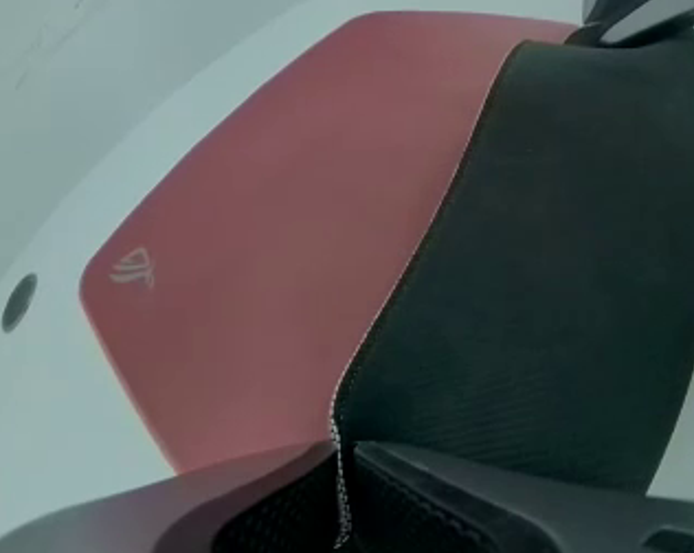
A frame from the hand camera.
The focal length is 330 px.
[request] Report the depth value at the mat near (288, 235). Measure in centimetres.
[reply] 17.4 centimetres
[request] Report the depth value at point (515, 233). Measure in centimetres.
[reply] 13.1 centimetres
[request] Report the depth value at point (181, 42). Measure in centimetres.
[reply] 46.1 centimetres
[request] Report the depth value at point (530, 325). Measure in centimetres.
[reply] 11.6 centimetres
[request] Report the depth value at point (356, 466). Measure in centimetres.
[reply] 9.8 centimetres
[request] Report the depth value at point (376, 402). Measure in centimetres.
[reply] 11.7 centimetres
